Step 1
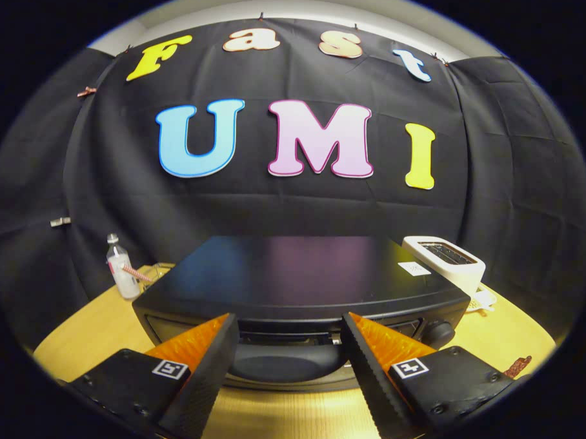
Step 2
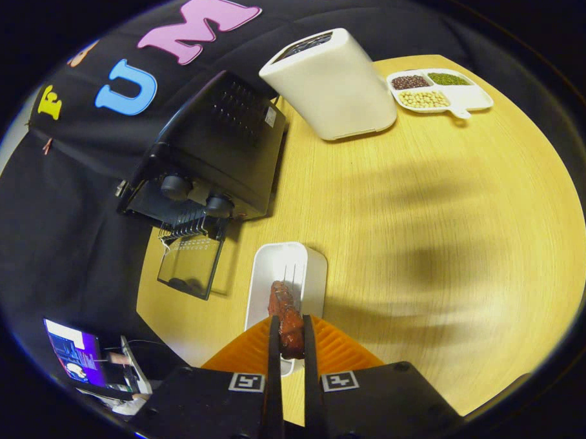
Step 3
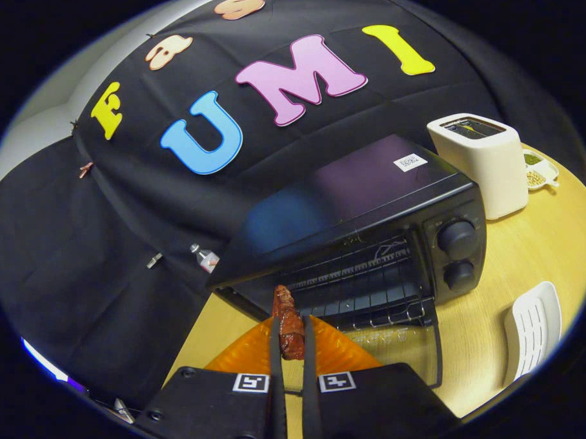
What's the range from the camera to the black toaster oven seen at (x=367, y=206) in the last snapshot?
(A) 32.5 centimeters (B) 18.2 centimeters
(B)
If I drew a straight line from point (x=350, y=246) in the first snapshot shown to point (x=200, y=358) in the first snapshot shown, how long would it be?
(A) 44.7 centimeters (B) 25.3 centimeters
(B)
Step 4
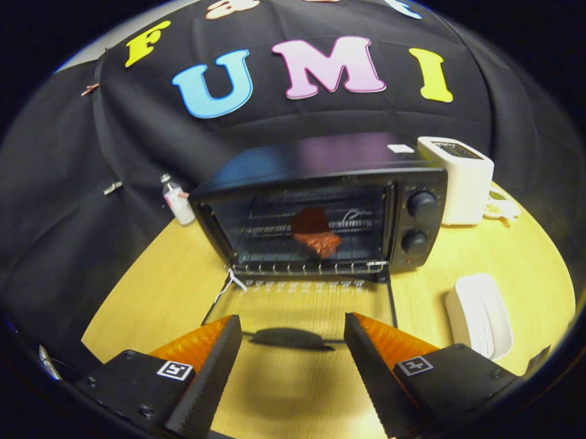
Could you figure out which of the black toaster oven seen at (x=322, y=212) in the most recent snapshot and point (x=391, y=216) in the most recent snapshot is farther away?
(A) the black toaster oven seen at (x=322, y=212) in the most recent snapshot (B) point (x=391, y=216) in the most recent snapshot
(A)
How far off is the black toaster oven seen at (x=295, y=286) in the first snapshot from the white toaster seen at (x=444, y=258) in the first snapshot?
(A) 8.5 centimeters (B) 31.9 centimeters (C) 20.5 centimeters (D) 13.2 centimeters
(B)
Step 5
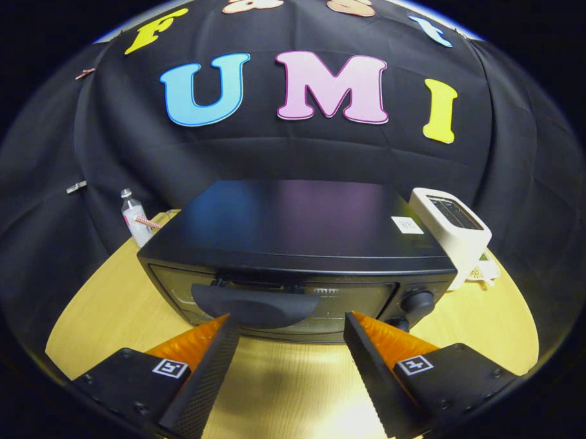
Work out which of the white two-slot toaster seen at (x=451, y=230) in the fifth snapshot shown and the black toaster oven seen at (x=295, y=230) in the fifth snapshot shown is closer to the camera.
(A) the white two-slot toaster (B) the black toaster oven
(B)
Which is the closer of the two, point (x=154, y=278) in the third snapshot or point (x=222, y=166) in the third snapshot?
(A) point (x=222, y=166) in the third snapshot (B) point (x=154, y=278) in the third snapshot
(A)
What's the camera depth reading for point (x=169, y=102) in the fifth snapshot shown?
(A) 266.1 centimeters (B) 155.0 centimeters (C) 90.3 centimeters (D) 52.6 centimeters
(D)
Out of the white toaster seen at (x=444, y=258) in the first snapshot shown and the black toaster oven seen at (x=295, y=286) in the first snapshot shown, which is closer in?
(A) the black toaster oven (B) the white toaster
(A)
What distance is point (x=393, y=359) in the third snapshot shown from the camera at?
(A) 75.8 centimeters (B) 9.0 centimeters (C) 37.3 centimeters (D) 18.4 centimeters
(D)
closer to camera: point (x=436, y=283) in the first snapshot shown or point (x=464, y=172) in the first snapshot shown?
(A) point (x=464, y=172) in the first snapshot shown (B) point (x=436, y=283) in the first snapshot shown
(B)
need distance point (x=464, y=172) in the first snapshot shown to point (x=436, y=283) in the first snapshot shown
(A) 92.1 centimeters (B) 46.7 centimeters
(A)
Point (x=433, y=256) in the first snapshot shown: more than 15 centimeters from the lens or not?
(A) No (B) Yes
(B)
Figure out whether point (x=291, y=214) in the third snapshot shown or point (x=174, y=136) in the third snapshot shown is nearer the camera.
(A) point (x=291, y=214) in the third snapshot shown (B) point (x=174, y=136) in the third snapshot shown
(A)
